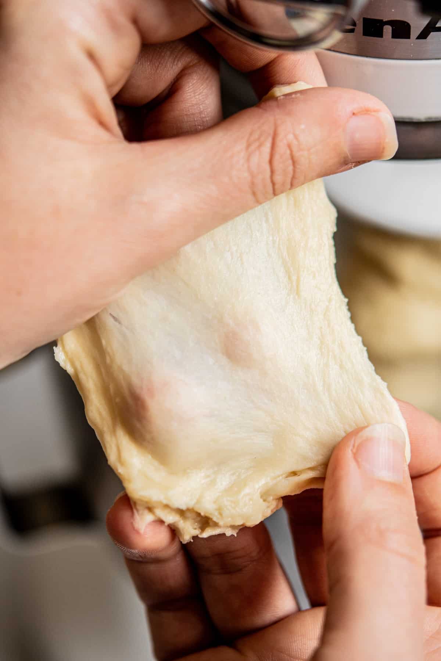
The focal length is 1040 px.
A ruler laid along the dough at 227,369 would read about 10.3 cm.
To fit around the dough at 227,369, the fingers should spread 7.0 cm.
